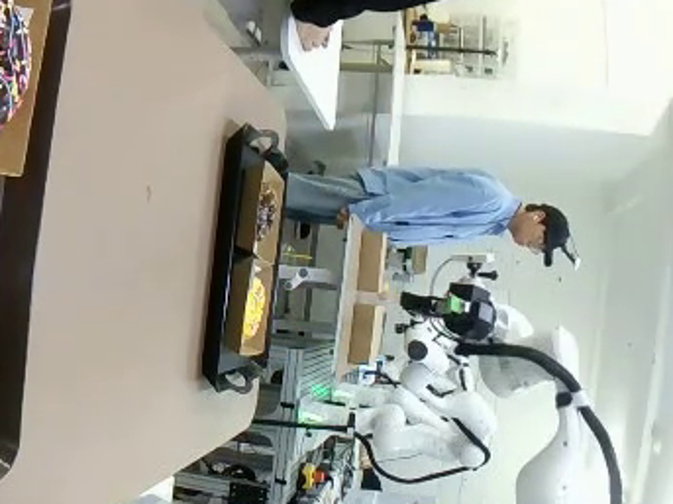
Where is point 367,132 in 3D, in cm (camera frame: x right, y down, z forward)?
(21.9, -79.7, 470.7)

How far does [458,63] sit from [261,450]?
3310 millimetres

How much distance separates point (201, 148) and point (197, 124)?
33 mm

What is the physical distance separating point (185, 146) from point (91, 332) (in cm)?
29.0

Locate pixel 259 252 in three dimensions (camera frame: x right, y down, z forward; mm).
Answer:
(-114, 0, 1064)

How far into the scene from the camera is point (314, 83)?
1660 mm

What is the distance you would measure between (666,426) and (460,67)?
2.775 m

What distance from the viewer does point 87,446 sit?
2.131 ft

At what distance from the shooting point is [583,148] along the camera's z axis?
4.833 meters

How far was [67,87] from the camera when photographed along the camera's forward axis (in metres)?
0.563

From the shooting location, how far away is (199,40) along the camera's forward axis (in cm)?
85.0

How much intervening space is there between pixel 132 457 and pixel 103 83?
16.46 inches

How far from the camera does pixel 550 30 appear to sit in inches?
188.46

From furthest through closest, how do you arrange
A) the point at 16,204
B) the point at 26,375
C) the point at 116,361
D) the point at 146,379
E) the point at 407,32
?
the point at 407,32 > the point at 146,379 > the point at 116,361 > the point at 26,375 > the point at 16,204

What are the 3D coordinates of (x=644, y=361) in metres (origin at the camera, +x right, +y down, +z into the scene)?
(2.003, 0.669, 4.269)

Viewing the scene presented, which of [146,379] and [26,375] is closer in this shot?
[26,375]

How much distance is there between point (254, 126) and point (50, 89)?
24.75 inches

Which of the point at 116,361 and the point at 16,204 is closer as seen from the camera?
the point at 16,204

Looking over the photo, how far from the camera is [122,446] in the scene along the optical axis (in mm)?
729

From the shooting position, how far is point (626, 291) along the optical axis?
4.668m

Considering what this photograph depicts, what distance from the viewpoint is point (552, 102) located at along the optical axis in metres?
4.831

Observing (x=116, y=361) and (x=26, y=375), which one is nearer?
(x=26, y=375)

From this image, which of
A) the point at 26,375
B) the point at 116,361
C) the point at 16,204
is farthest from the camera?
the point at 116,361
